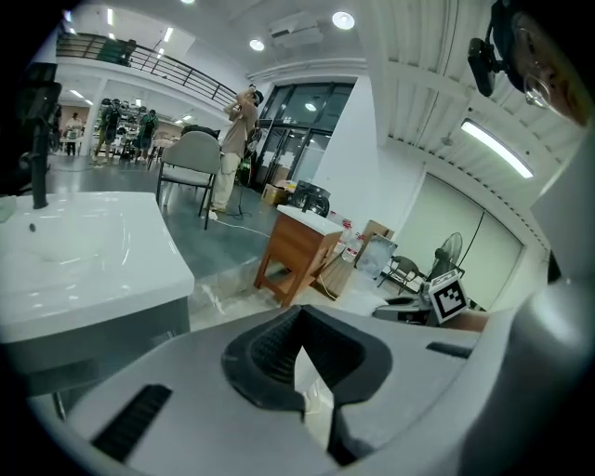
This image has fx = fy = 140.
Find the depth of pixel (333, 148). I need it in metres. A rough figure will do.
3.2
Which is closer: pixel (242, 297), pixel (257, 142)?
pixel (242, 297)
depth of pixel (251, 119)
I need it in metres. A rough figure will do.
1.4
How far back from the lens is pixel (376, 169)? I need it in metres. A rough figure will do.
2.8
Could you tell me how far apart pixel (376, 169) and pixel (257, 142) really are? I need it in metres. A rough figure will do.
2.6
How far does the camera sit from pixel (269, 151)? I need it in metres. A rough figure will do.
4.6
